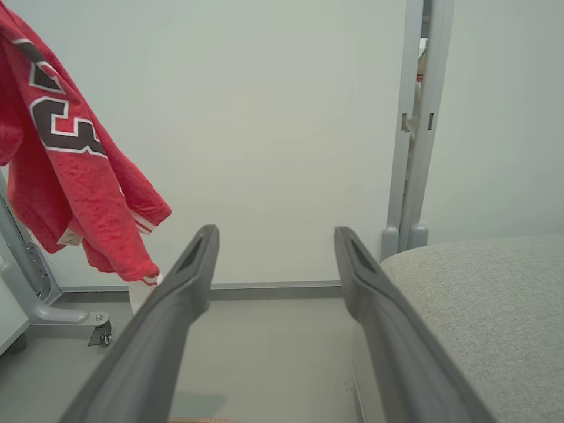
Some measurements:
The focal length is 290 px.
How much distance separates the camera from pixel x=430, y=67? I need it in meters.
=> The depth is 0.598 meters.
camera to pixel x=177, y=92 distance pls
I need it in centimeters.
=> That's 62.3 centimeters.
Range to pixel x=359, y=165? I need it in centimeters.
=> Maybe 68.3 centimeters.
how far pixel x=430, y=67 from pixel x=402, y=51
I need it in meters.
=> ~0.068 meters
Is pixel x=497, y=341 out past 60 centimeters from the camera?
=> no
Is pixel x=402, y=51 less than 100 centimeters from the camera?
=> yes
